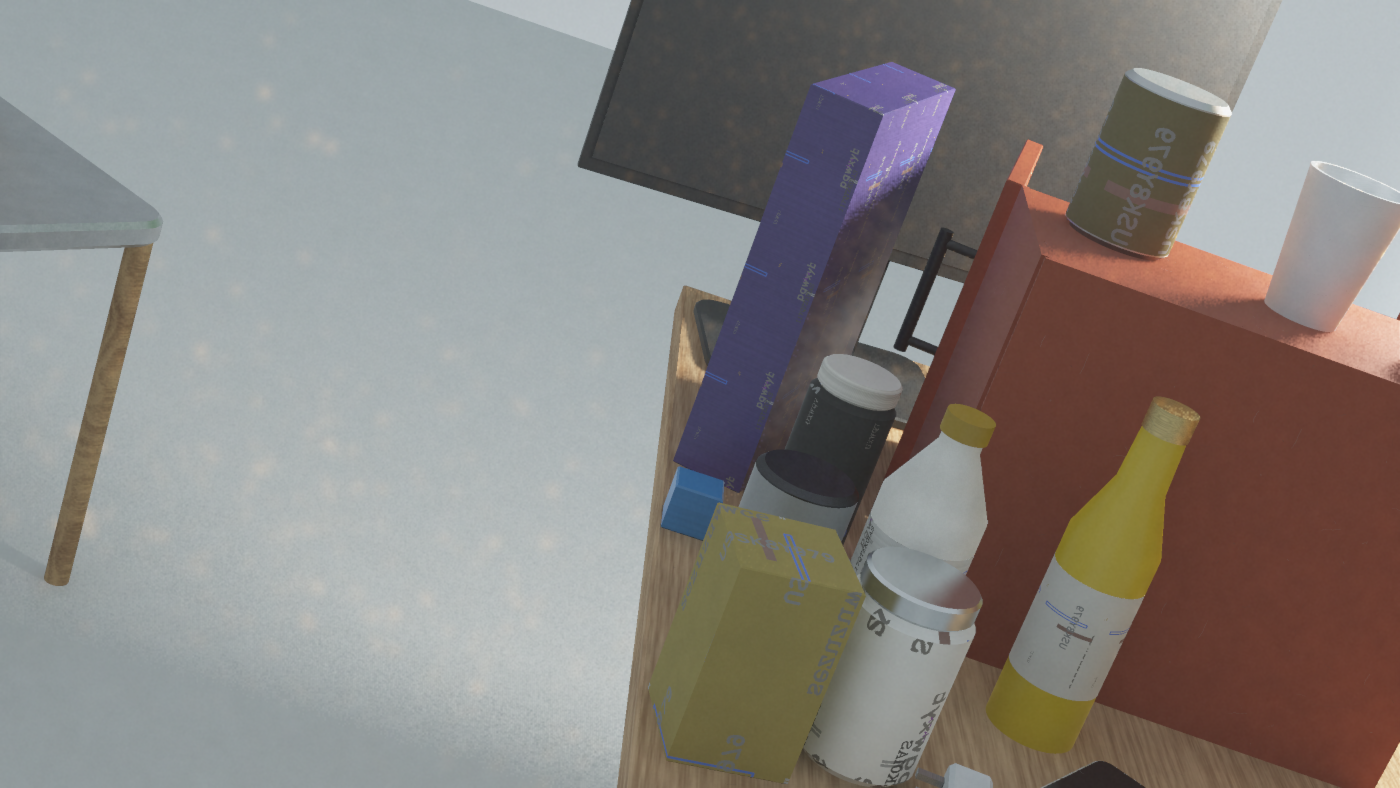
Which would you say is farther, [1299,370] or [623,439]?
[623,439]

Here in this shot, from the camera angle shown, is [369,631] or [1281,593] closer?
[1281,593]

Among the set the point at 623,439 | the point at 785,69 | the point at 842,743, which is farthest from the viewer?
the point at 623,439

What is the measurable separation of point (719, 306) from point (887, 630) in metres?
0.734

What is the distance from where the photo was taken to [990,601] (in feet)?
4.319

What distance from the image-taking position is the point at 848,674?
1113 millimetres

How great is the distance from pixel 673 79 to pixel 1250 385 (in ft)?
1.925

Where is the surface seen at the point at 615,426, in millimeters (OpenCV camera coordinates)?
(-138, 53, 3249)

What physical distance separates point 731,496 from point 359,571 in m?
1.199

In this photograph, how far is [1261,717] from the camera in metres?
1.329

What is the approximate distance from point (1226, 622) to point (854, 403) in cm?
28.4

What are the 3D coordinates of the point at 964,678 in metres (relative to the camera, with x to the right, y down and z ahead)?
(0.173, 0.186, 1.302)

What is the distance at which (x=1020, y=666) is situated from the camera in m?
1.241

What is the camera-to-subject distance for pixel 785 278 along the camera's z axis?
4.595ft

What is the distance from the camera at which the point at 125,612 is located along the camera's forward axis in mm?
2278

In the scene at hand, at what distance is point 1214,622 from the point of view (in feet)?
4.292

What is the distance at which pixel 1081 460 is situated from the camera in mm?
1277
